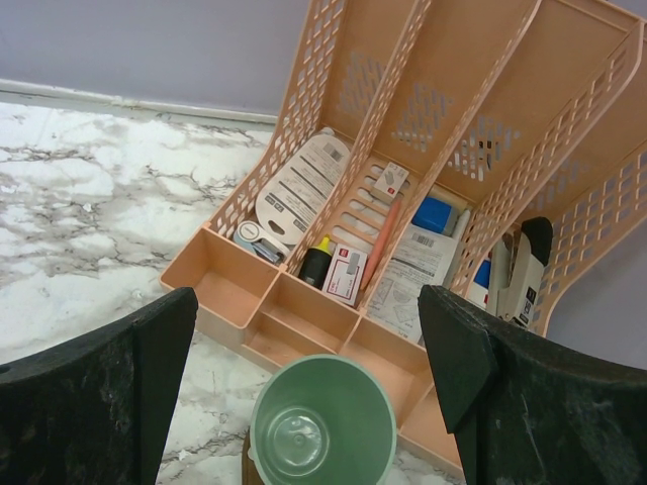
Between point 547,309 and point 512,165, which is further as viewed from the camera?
point 512,165

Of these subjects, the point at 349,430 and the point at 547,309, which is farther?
the point at 547,309

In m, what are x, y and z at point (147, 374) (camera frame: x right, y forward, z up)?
(-0.048, 0.106, -0.035)

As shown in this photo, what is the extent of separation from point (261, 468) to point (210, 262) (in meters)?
0.23

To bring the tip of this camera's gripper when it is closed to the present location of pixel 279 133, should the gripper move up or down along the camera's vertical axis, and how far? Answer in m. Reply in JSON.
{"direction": "up", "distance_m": 0.132}

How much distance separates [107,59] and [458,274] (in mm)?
495

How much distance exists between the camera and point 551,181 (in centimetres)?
45.1

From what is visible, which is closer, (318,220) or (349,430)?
(349,430)

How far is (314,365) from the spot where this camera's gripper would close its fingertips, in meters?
0.13

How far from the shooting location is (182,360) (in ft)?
0.43

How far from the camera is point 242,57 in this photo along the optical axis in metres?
0.49

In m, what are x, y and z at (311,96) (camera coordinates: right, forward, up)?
(-0.015, 0.446, 0.166)

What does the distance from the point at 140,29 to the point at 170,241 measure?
25.1cm

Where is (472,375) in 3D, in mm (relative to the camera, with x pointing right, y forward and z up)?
(37, 99, -33)

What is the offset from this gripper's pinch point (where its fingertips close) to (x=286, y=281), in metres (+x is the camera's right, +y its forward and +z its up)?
(-0.028, 0.205, -0.015)

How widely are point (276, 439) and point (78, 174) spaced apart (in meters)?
0.37

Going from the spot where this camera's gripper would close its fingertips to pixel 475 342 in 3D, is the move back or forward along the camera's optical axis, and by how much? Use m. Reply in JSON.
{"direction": "back", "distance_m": 0.053}

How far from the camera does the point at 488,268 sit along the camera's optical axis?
0.46 metres

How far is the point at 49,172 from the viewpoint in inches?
17.74

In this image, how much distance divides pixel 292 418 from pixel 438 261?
0.24m

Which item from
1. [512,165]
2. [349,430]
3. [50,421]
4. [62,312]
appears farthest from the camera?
[512,165]

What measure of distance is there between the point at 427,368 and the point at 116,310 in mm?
304

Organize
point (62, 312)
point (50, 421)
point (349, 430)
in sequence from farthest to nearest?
point (62, 312), point (349, 430), point (50, 421)

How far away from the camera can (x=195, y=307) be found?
14.9 centimetres

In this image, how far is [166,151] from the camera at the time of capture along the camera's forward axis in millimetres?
496

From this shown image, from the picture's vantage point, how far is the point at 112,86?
0.52 metres

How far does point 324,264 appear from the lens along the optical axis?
43.6 cm
